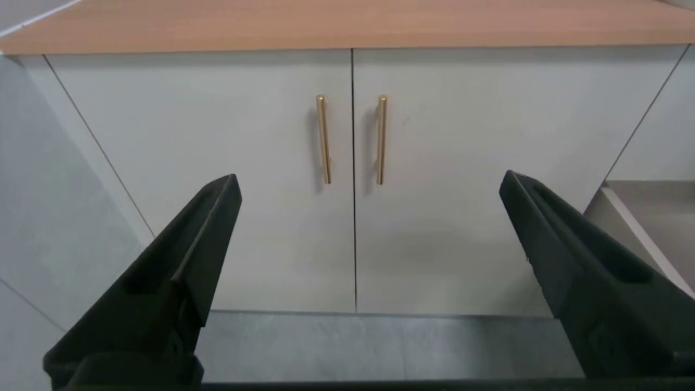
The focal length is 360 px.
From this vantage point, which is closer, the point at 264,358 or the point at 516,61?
the point at 516,61

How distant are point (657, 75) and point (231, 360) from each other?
96.4 centimetres

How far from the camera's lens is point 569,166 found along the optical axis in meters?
0.529

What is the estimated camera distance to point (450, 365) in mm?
854

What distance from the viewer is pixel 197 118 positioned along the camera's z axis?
0.480 m

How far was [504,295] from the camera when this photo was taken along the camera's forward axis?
78.4 cm

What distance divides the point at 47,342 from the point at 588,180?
0.821 meters

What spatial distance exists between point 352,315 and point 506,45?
2.467 feet

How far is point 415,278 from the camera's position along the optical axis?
736 millimetres

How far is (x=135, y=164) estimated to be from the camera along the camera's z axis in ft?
1.766

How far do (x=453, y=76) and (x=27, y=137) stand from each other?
53.2 cm

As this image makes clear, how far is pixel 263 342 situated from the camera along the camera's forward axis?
2.947 feet

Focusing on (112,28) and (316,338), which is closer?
(112,28)

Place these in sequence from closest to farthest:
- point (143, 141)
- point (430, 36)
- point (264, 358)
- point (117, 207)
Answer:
point (430, 36) < point (143, 141) < point (117, 207) < point (264, 358)

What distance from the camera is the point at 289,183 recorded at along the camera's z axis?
0.556 m

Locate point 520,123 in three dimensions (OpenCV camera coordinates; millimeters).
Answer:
(237, -101, 478)

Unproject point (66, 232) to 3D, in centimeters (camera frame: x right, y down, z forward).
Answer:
(-39.4, 4.9, 50.1)

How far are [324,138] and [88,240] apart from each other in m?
0.392

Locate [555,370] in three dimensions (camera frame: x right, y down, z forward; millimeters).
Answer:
(501, 411, 836)

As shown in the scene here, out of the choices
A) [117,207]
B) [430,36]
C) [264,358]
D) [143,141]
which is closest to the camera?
[430,36]

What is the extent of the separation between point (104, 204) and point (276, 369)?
54.1 centimetres

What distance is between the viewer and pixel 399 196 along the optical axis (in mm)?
574

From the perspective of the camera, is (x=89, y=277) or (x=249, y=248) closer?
(x=89, y=277)
